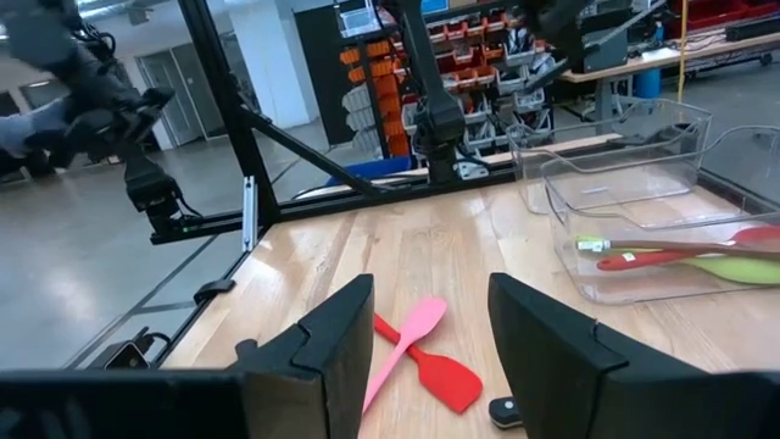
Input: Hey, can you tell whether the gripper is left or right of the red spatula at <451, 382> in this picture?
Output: left
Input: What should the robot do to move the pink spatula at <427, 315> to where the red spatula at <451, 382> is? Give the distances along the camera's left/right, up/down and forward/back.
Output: right by 15 millimeters / down by 42 millimeters / back by 74 millimeters
